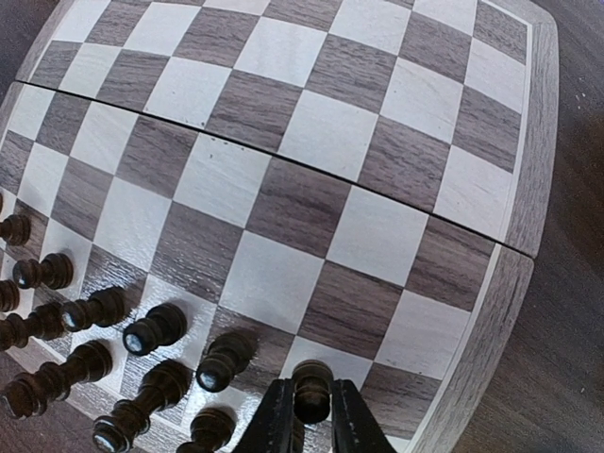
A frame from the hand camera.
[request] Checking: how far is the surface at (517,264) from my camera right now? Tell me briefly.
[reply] Looks like 4.3 inches.
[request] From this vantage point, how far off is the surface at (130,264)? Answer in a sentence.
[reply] I'd say 4.4 inches.
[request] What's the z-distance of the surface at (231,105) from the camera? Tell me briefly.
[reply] Looks like 4.6 inches.
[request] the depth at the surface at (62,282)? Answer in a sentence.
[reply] That's 4.2 inches.
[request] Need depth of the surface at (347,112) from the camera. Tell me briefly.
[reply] 4.5 inches or so.
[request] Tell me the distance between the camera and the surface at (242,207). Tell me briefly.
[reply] 4.5 inches from the camera.
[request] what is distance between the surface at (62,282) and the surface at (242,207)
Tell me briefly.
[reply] About 3.4 inches apart.
